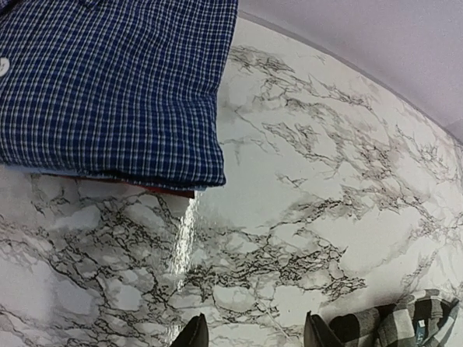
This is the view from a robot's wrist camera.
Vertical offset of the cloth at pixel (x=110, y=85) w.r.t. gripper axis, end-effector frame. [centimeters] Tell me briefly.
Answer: Go 9.0 centimeters up.
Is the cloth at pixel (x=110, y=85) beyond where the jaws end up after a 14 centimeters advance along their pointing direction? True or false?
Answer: false
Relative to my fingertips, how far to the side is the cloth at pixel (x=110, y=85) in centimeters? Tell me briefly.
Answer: Approximately 8.7 centimeters to the left.
